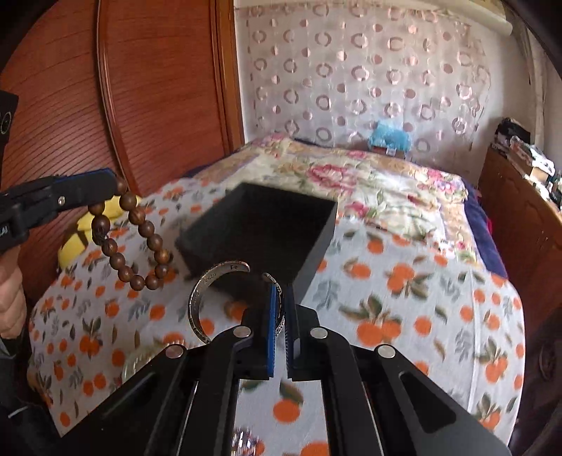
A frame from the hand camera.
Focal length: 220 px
Q1. Compared with the surface at (182, 330), is the surface at (292, 333) farther from the camera?
A1. no

Q2. Which has more distance from the camera: the surface at (417, 172) or the surface at (453, 210)? Answer in a sentence.
A2. My answer is the surface at (417, 172).

Q3. If I drew a straight line from the surface at (417, 172) to the surface at (286, 174), how long would it be? Tell me briefly.
A3. Around 0.763m, point to point.

Q4. What's the distance to the surface at (383, 160) from the camera position? Tell me briefly.
A4. Roughly 1.124m from the viewpoint.

